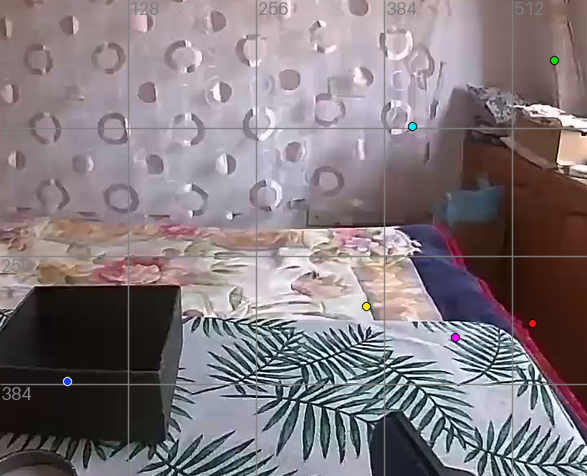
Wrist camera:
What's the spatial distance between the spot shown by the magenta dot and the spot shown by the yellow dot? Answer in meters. 0.68 metres
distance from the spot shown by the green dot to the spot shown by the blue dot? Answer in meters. 2.22 metres
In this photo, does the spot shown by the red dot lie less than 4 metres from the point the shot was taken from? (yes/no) yes
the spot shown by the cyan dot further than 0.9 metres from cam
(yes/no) yes
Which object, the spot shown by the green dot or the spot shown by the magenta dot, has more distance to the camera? the spot shown by the green dot
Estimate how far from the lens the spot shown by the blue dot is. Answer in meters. 0.28 metres
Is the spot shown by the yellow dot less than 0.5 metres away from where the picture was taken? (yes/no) no
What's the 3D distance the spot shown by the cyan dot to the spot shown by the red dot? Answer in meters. 1.00 metres
